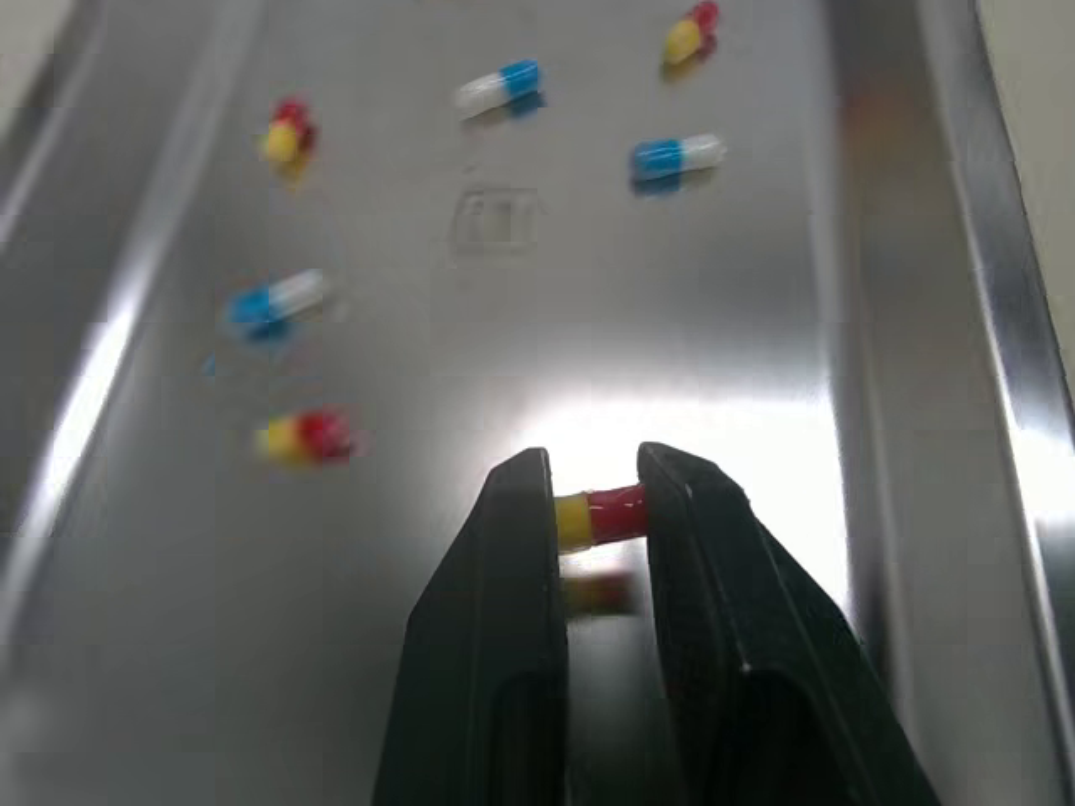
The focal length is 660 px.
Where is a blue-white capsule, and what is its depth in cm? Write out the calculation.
Pixel: (516, 79)
Opposite edges: (455, 104), (540, 71)
Apparent size = √((540 − 455)² + (104 − 71)²) = 91 px
True size ≈ 2.4 cm
Depth = focal length × true size ÷ apparent size = 660 × 2.4 ÷ 91 = 17.4 cm
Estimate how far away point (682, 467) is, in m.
0.085
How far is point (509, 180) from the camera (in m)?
0.164
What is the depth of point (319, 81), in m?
0.188
